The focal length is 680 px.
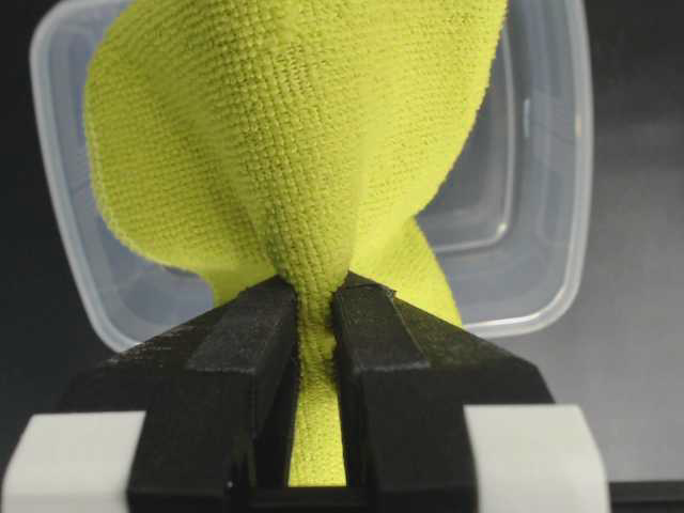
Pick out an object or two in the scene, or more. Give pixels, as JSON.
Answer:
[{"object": "towel", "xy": [300, 140]}]

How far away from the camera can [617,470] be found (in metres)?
0.386

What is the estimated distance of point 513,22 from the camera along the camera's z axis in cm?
31.1

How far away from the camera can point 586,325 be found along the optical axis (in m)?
0.363

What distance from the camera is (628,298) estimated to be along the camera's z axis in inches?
14.05

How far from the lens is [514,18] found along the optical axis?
311 millimetres
